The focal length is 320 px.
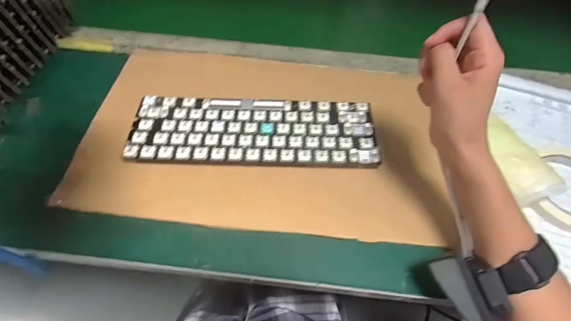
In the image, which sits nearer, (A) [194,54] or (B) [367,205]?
(B) [367,205]

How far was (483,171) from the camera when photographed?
0.835 ft

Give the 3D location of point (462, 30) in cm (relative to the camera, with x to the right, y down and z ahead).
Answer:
(13.8, -10.2, 25.0)

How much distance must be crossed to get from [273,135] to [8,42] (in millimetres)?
319

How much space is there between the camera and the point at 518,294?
242 mm

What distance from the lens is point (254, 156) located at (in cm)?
35.1

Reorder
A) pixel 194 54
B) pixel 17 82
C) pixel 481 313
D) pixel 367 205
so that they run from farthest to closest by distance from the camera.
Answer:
1. pixel 194 54
2. pixel 17 82
3. pixel 367 205
4. pixel 481 313

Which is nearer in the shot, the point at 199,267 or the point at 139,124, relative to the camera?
the point at 199,267

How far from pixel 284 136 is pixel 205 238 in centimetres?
14.0

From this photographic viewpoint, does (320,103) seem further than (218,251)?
Yes

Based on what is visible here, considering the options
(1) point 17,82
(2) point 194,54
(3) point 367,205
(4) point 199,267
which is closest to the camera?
(4) point 199,267

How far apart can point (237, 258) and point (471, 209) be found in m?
0.216

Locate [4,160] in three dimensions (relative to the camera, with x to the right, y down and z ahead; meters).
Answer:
(-0.318, 0.000, 0.359)

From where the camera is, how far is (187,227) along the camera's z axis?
0.318 m

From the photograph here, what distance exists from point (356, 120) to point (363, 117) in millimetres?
10

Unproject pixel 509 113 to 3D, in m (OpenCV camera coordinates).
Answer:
(0.292, -0.061, 0.415)

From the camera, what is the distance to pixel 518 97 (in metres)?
0.430

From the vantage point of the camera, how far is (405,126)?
1.295 ft

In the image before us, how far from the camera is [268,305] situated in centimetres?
40.6

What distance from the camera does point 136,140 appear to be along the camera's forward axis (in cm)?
35.5

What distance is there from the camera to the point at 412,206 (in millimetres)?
333

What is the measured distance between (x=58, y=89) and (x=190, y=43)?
188mm
